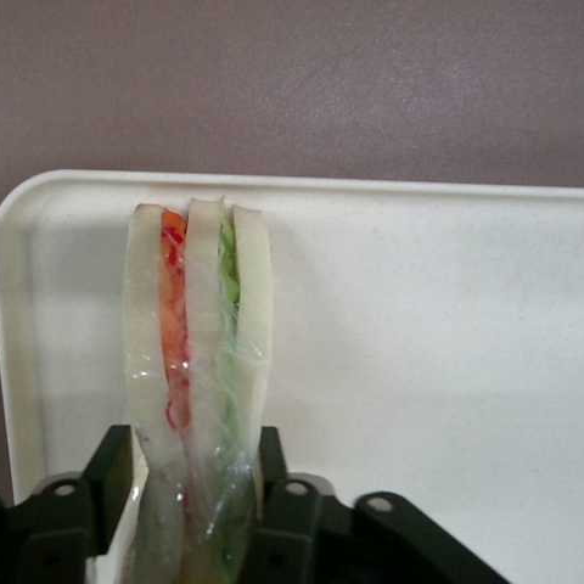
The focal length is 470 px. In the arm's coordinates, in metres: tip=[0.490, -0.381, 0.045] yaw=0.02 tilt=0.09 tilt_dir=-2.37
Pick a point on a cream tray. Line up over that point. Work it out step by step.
Cream tray: at (447, 365)
Spot straight below the gripper: (195, 449)
Error right in the image ≈ 0.100 m
Error up in the image ≈ 0.015 m
Image right, in the arm's axes = (cos(yaw), sin(yaw)) = (cos(0.02), sin(0.02)) = (1.000, 0.020)
Image up, in the arm's axes = (-sin(yaw), cos(yaw)) = (-0.020, 1.000)
Move = error right * image right + error up * image up = 0.100 * (1.000, 0.020) + 0.015 * (-0.020, 1.000) = (0.100, 0.017) m
Goal = tip + move = (0.490, -0.381) + (0.100, 0.017) = (0.590, -0.364) m
Length of the move = sqrt(0.100^2 + 0.017^2) = 0.101 m
Lined up already (within 0.02 m)? 0.101 >= 0.02, so no
